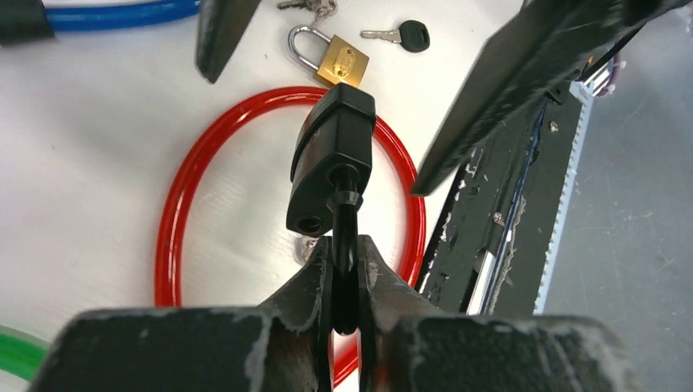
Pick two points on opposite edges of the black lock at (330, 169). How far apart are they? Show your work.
Actual span ≈ 6.8 cm
Edge pixels: (315, 236), (350, 86)
Span in the image = √((350 - 315)² + (236 - 86)²) = 154 px
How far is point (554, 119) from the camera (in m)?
0.360
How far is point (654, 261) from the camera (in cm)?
40.0
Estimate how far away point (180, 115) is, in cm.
20.7
